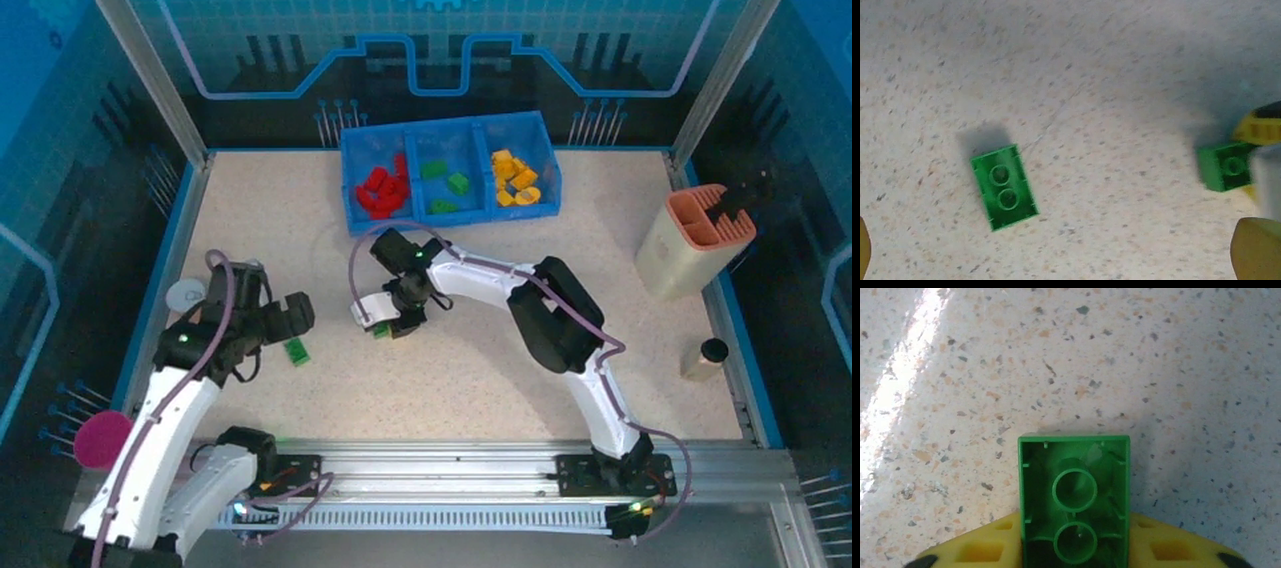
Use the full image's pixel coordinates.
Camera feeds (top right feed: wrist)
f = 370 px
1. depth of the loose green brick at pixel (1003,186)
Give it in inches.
9.4 inches
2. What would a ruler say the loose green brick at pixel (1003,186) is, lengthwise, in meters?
0.048 meters
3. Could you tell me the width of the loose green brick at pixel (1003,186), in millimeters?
31 millimeters
